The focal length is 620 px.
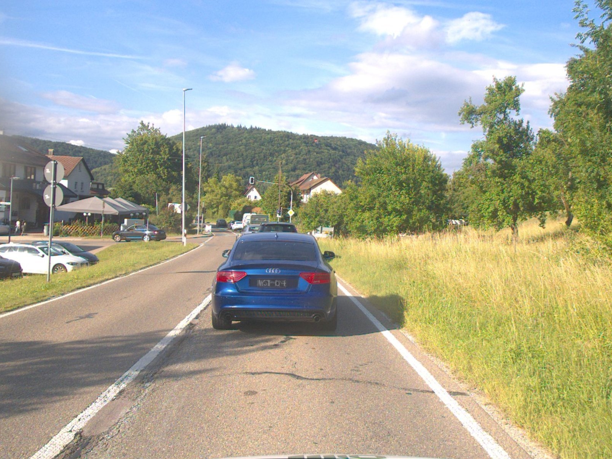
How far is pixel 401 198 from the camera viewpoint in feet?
116

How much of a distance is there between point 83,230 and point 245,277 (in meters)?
55.5

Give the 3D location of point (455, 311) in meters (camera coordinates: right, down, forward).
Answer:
(2.31, 1.20, 9.55)

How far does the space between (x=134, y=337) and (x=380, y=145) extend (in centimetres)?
3022

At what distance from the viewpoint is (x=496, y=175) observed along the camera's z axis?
104ft

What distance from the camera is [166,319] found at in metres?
9.83

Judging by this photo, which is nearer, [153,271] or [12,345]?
[12,345]

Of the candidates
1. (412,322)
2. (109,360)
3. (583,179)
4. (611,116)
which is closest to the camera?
(109,360)

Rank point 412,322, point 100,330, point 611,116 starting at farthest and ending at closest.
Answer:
1. point 611,116
2. point 412,322
3. point 100,330

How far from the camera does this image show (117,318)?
32.6 ft

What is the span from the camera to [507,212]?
32.1 meters

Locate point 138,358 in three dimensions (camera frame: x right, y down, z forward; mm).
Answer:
(-1913, 1399, 7046)

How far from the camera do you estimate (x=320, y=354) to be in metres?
7.40

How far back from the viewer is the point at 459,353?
715 cm

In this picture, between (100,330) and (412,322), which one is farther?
(412,322)

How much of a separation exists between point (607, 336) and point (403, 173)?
1136 inches

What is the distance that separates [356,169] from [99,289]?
24599 millimetres

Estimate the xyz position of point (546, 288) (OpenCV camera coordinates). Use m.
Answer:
(3.91, 0.92, 10.07)

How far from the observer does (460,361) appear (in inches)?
273

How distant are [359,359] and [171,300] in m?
6.16

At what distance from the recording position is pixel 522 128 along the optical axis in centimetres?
3227

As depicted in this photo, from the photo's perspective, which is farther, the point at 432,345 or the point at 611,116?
the point at 611,116

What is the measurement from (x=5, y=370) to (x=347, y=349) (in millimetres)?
3906
